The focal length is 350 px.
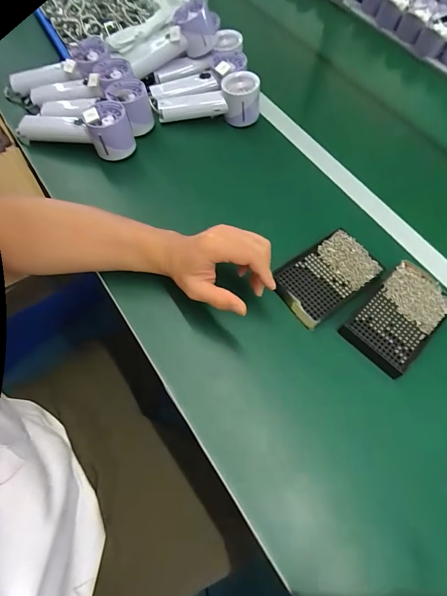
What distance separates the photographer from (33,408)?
1.684 ft

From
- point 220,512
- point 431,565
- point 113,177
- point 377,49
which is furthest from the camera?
point 377,49

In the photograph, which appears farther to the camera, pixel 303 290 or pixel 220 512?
pixel 220 512

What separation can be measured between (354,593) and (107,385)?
43.6 cm

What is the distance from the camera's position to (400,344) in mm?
435

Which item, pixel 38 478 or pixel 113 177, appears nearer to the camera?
pixel 38 478

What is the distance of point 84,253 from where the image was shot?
1.406 ft

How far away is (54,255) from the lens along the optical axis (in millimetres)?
432

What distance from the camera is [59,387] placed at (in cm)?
53.9

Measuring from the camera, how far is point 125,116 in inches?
21.04

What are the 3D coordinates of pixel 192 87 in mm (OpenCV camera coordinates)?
(-54, -370, 614)

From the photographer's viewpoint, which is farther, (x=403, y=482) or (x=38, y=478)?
(x=403, y=482)

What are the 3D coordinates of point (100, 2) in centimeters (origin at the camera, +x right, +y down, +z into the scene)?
(-23.6, -56.9, 67.2)

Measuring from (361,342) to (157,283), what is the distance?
0.885 ft

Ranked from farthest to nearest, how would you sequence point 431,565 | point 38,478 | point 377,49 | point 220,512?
point 377,49, point 220,512, point 431,565, point 38,478

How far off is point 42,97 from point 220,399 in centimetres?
57.2

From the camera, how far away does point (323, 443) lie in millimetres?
518

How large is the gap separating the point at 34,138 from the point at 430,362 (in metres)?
0.679

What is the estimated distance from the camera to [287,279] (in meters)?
0.469

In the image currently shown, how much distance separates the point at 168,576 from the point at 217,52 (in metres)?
0.822

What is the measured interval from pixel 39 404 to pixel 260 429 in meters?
0.338

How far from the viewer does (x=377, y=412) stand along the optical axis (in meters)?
0.495

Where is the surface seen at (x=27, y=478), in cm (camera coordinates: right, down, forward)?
(-20.4, 18.8, 36.4)
